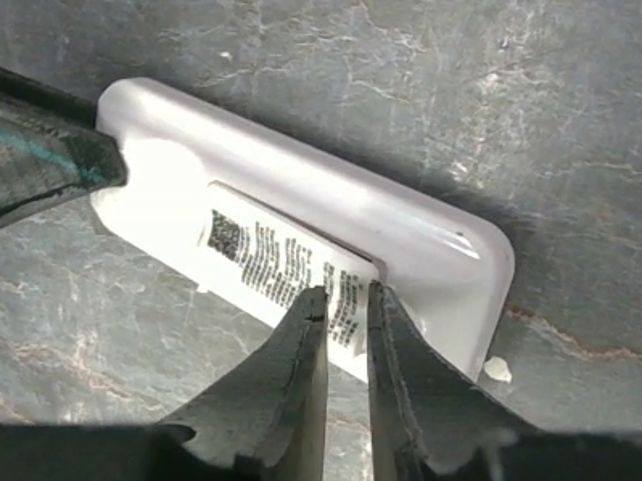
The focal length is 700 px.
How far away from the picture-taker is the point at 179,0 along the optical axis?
0.659ft

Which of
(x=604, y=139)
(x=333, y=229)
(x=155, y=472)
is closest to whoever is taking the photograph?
(x=155, y=472)

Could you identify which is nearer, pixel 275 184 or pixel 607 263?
pixel 607 263

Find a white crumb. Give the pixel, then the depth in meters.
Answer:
(494, 367), 0.171 meters

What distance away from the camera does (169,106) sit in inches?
7.61

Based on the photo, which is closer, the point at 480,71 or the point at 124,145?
the point at 480,71

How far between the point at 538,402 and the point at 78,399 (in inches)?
7.35

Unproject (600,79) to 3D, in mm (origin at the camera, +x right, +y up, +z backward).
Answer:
(58, 34, -141)

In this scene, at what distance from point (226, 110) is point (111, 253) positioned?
7.7 centimetres

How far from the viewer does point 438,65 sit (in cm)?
16.1

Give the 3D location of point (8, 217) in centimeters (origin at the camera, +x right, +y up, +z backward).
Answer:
(-8.4, 0.6, -19.0)

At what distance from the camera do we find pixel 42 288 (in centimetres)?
27.5

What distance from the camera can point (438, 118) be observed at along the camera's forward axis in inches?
6.46

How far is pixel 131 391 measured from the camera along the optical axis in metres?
0.26

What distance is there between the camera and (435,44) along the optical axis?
0.525 feet

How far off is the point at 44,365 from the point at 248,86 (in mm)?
160

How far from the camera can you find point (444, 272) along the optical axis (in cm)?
15.4

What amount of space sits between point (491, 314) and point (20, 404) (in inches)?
9.08
